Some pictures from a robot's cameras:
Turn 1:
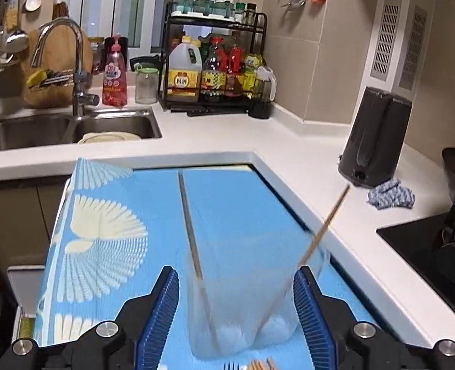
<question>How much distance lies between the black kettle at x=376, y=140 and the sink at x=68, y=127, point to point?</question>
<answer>The straight-line distance between the black kettle at x=376, y=140 and the sink at x=68, y=127 is 0.953 metres.</answer>
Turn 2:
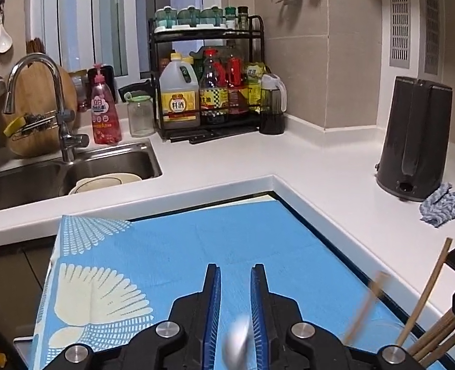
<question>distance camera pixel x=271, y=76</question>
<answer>The range from the camera to pixel x=271, y=76 is 0.907 metres.</answer>
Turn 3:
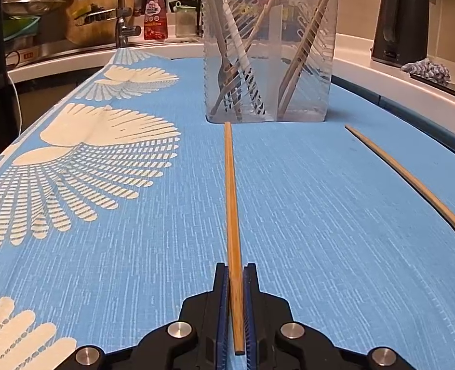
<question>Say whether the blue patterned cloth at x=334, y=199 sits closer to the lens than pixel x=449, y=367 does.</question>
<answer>No.</answer>
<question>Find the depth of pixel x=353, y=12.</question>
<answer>The camera is separated from pixel x=353, y=12 by 0.836 metres.</answer>
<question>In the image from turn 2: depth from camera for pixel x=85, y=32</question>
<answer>Relative to the camera, pixel x=85, y=32 sits at a depth of 0.959 metres.</answer>
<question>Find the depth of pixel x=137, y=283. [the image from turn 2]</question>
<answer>From where the picture was taken, pixel x=137, y=283 is about 0.421 metres away.</answer>
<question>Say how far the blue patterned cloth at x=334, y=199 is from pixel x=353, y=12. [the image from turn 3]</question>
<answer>The actual distance between the blue patterned cloth at x=334, y=199 and pixel x=353, y=12 is close to 0.962 metres.</answer>
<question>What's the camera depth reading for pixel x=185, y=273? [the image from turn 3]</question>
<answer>The camera's distance to pixel x=185, y=273 comes out to 0.134 metres.</answer>
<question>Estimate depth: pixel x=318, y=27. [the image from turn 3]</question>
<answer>Seen from the camera, pixel x=318, y=27 lies at a depth of 0.280 metres.</answer>
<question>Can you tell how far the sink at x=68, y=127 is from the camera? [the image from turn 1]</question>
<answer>From the look of it, the sink at x=68, y=127 is 0.918 metres from the camera.</answer>
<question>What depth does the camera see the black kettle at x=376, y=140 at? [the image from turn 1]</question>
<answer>From the look of it, the black kettle at x=376, y=140 is 0.623 metres from the camera.</answer>
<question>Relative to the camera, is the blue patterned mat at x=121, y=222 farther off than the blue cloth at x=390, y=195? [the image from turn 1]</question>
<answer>No.</answer>
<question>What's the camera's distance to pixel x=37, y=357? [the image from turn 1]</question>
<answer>In camera coordinates, pixel x=37, y=357 has a depth of 0.061 metres.</answer>
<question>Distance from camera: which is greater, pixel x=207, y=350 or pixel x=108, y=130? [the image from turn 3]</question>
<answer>Depth comparison of pixel x=207, y=350 and pixel x=108, y=130: the farther is pixel x=108, y=130.</answer>
